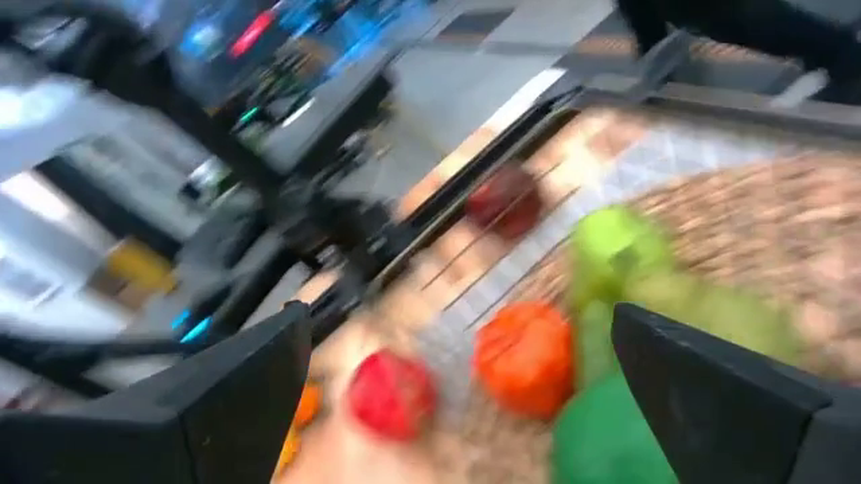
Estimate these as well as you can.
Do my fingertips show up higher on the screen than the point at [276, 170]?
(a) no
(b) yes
a
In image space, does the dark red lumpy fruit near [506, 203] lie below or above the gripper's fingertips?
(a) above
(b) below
a
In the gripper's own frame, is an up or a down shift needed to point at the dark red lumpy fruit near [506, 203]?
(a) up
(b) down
b
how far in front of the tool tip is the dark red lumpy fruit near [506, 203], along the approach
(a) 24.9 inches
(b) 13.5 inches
b
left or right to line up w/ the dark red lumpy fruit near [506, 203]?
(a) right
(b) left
a
